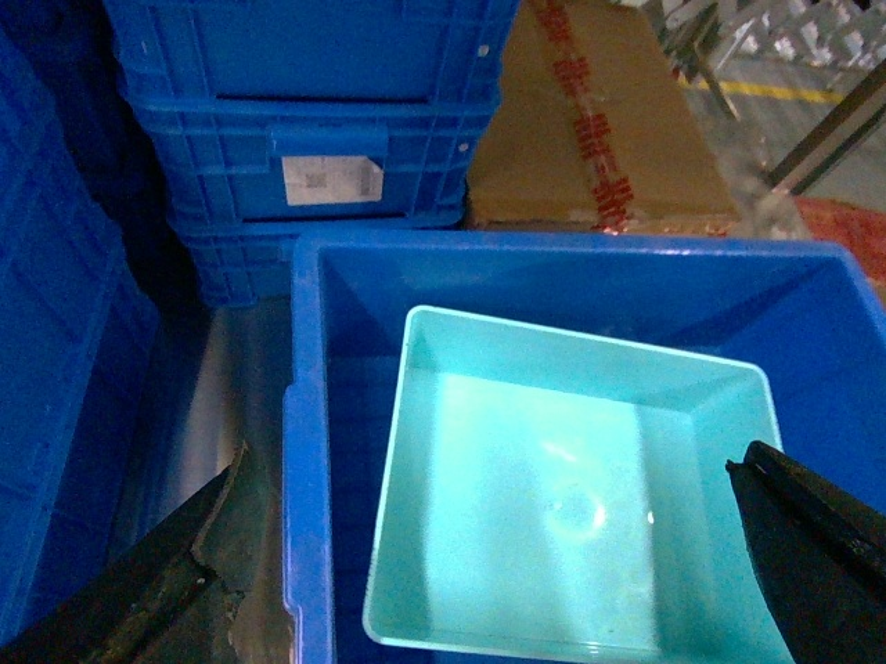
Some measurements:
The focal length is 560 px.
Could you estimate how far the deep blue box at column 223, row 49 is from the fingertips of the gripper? 17.4 inches.
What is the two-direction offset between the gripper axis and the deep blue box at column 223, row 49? Left by 7.2 inches, then up by 1.9 inches.
